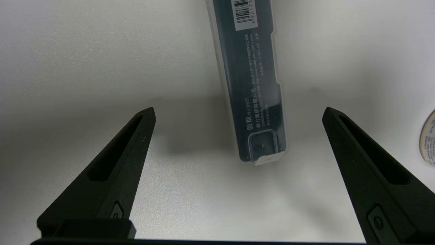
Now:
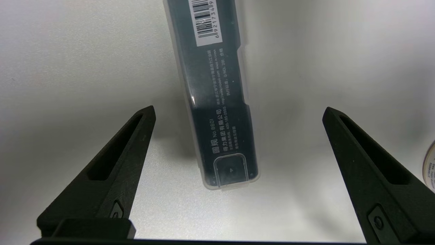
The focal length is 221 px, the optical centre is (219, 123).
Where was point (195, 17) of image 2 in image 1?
[235, 4]
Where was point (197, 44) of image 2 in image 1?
[236, 28]
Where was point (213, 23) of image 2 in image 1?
[250, 10]
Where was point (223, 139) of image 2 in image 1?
[257, 116]
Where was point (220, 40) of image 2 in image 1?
[256, 25]
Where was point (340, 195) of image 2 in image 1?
hidden
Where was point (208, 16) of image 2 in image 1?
[246, 4]
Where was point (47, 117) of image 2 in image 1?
[86, 101]
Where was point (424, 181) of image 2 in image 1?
[421, 155]
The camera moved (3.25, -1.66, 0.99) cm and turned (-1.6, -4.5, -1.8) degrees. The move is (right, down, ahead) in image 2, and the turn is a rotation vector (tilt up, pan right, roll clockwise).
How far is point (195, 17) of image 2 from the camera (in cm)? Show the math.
Same point in image 1: (235, 4)
Lens distortion: small
Corrected for the turn = (235, 4) rotated by (1.6, 4.5, 1.8) degrees = (257, -4)
Parallax in x = 257 − 195 = 62 px
Pixels from centre = 257 − 219 = 38 px
Depth = (focal length × move right − pixels from centre × move ahead) / parallax = (221 × 3.25 − 38 × 0.99) / 62 = (718.25 − 37.62) / 62 = 680.63 / 62 = 11.0 cm
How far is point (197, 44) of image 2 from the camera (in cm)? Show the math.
Same point in image 1: (236, 28)
Lens distortion: small
Corrected for the turn = (236, 28) rotated by (1.6, 4.5, 1.8) degrees = (257, 20)
Parallax in x = 257 − 197 = 60 px
Pixels from centre = 257 − 219 = 38 px
Depth = (focal length × move right − pixels from centre × move ahead) / parallax = (221 × 3.25 − 38 × 0.99) / 60 = (718.25 − 37.62) / 60 = 680.63 / 60 = 11.3 cm
